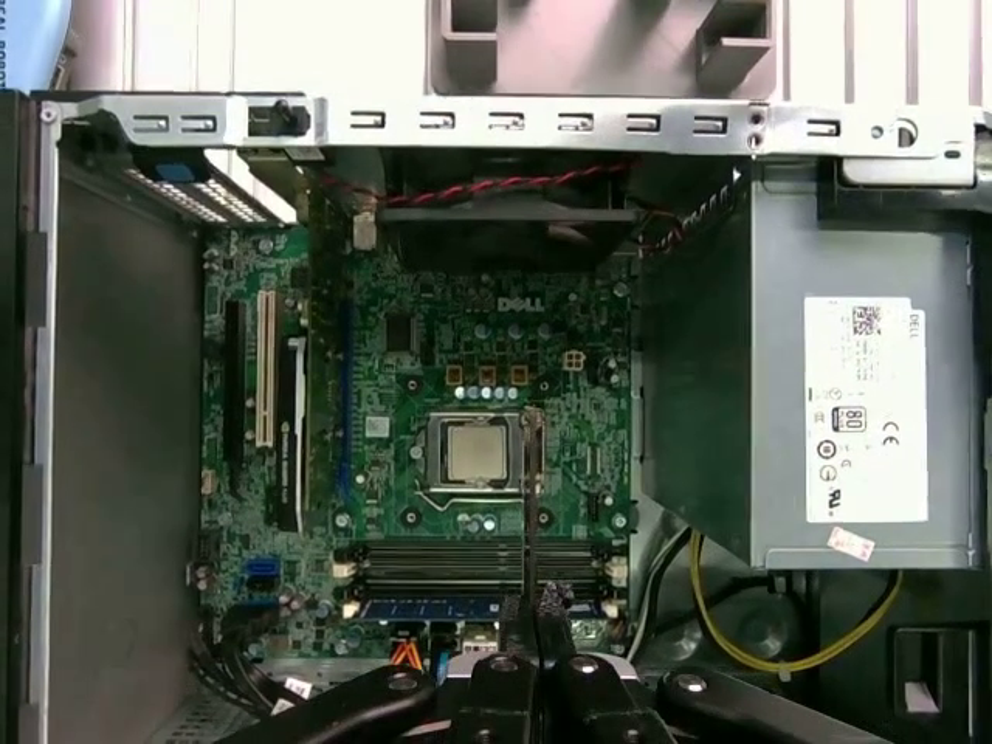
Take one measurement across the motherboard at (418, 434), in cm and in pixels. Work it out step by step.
True size ≈ 24.2 cm
Endpoints: (203, 428), (629, 440)
Size in the image = √((629 - 203)² + (440 - 428)²) = 426 px
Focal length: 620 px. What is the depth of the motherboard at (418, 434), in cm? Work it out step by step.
Distance = focal length · true size / size in the image = 620 · 24.2 / 426 = 35.2 cm
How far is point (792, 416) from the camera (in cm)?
21.0
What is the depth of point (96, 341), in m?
0.25
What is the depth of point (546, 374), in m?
0.35
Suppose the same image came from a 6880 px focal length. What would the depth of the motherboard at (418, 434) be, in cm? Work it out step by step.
Distance = focal length · true size / size in the image = 6880 · 24.2 / 426 = 390.8 cm
